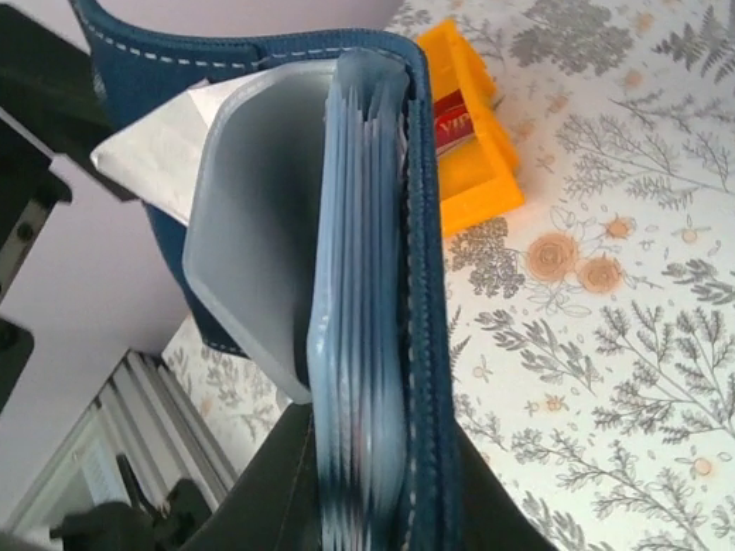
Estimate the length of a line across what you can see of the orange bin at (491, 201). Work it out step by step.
Actual size ≈ 16.6 cm
Opposite edges: (458, 31), (484, 219)
Size in pixels = √((484 - 458)² + (219 - 31)²) = 190 px
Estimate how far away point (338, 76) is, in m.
0.089
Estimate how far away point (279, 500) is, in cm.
6.2
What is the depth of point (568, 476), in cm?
39.4
